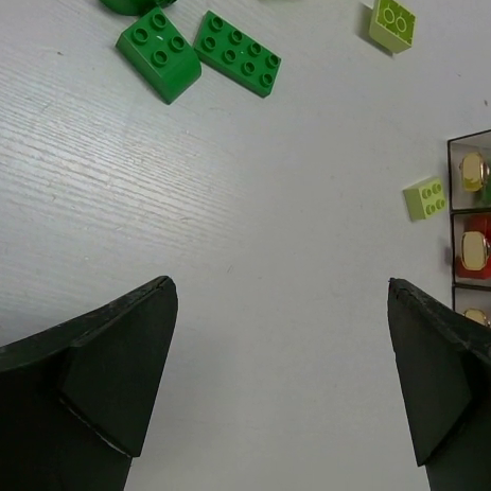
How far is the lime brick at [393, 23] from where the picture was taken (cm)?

37.3

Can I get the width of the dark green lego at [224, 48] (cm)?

3.4

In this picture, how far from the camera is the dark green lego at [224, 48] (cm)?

29.3

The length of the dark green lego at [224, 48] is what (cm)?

6.2

